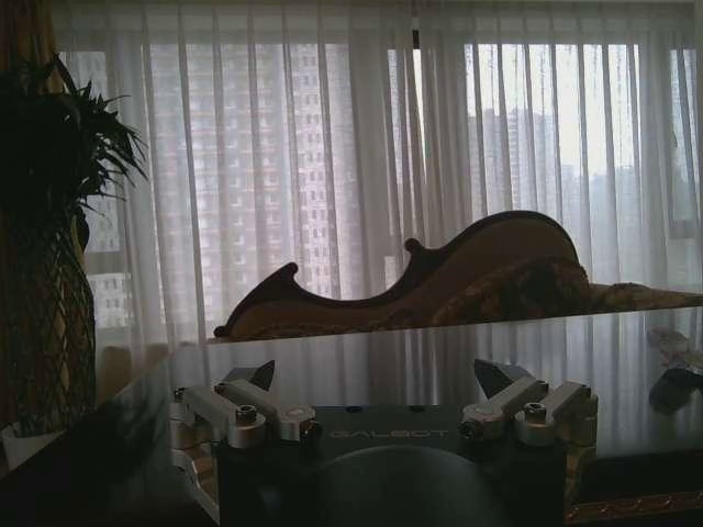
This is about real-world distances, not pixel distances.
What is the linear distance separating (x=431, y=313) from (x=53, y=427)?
1524mm

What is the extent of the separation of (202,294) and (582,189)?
2360 mm

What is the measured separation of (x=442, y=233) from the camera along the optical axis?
2.575 meters

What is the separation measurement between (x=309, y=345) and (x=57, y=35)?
2.605 m

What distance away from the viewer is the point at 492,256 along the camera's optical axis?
6.391 feet

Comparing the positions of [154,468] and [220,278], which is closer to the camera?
[154,468]

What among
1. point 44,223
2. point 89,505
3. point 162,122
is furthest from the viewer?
point 162,122

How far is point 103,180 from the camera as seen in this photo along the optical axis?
178.5 cm

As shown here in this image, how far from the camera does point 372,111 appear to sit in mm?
2490

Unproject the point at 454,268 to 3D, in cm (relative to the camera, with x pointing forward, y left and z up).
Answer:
(194.8, -45.6, 0.1)

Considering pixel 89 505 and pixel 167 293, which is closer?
pixel 89 505

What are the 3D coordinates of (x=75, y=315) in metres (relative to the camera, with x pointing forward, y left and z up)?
(1.785, 1.154, -0.195)

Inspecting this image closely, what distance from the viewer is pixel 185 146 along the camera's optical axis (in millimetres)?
2369

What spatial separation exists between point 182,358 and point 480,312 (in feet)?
4.497

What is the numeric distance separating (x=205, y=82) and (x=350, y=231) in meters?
1.143

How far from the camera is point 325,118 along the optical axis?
244.8 cm

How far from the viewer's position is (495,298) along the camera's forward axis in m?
1.722

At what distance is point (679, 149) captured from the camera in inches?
107.64

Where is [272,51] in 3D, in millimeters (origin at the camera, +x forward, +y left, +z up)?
(2408, 446, 1219)

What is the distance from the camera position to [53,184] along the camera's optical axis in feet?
5.242

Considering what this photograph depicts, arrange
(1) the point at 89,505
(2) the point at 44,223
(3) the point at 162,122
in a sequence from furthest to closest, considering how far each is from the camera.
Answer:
(3) the point at 162,122 → (2) the point at 44,223 → (1) the point at 89,505

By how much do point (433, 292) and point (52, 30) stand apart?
2.329 metres

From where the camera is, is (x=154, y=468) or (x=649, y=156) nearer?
(x=154, y=468)
